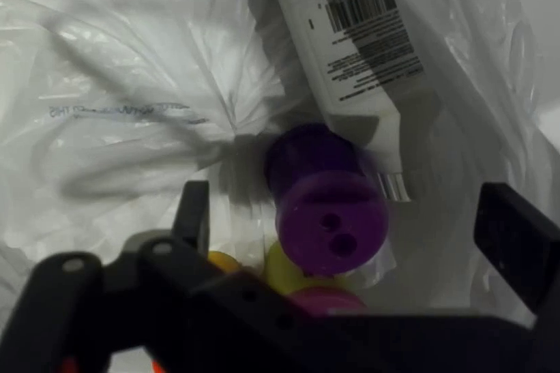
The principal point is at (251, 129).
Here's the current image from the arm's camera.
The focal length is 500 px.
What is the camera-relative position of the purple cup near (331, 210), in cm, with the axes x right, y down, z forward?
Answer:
(3.3, 3.2, 20.3)
